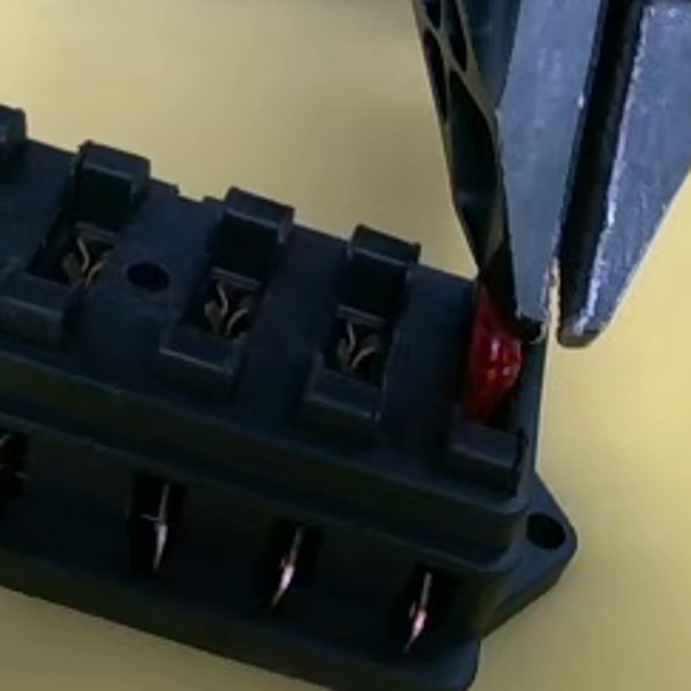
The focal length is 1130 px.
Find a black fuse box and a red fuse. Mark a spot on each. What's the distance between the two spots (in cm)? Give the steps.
Black fuse box: at (197, 436), depth ≈ 11.6 cm
Red fuse: at (493, 354), depth ≈ 11.4 cm
Gap across the image ≈ 3.1 cm
Depth gap = 11.6 - 11.4 = 0.2 cm
Distance = √(gap across the image² + depth gap²) = √(3.1² + 0.2²) = 3.1 cm
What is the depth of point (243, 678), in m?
0.13
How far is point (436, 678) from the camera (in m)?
0.12
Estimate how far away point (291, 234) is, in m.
0.13
